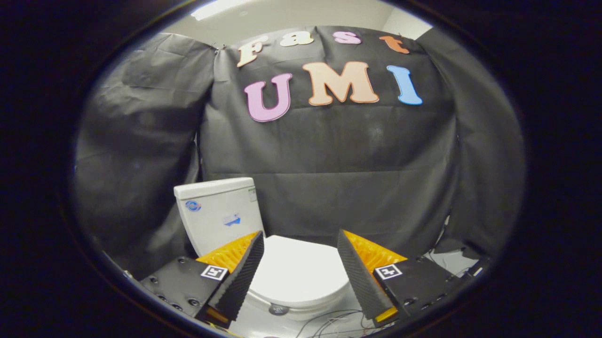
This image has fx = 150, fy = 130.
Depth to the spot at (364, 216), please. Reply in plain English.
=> I'd say 27.2 inches.
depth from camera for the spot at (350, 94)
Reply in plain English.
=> The camera is 24.4 inches from the spot at (350, 94).
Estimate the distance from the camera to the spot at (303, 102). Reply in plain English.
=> Somewhere near 26.6 inches.
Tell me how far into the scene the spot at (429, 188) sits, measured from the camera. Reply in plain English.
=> Maybe 23.5 inches.
